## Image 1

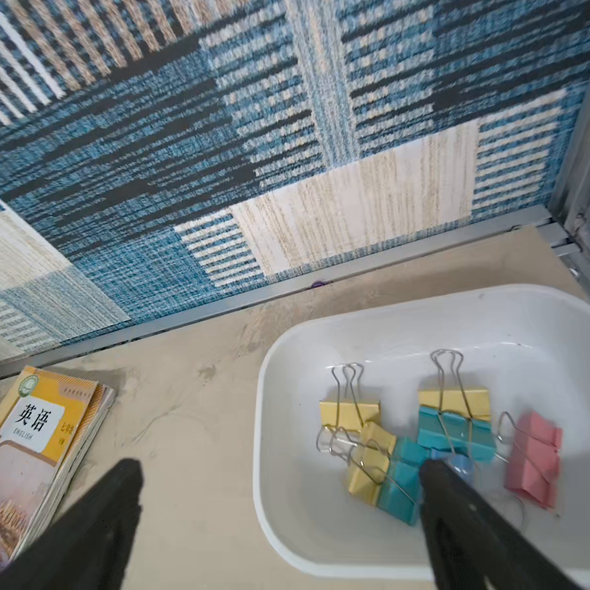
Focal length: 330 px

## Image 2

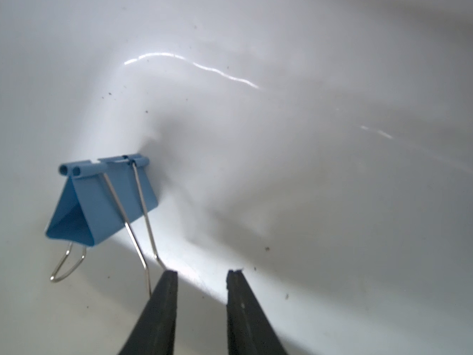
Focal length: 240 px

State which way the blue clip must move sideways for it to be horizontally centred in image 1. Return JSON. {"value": "left"}
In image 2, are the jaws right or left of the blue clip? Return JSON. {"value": "right"}
